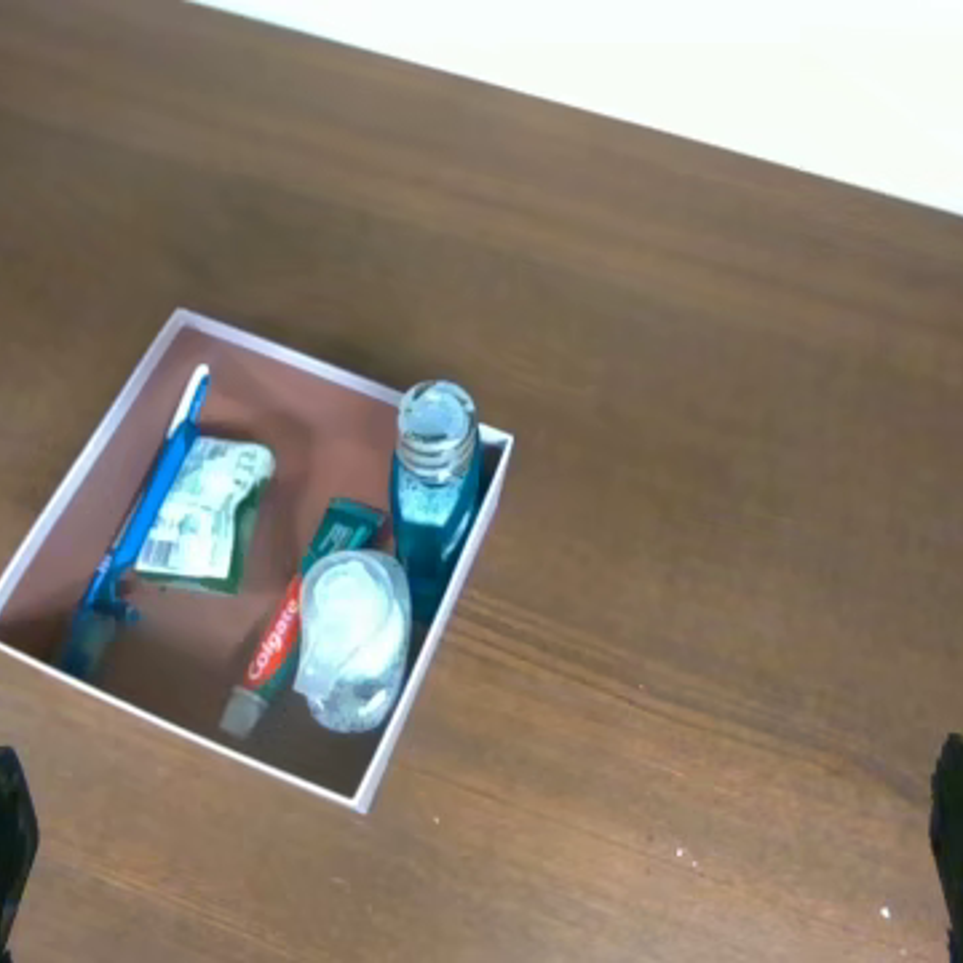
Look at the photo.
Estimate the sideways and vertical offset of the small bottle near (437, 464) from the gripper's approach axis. Left: 0.3 in, then down: 2.8 in
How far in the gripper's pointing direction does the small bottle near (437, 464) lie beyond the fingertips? Around 10.0 in
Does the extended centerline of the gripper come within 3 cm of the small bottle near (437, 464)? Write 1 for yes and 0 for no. 0
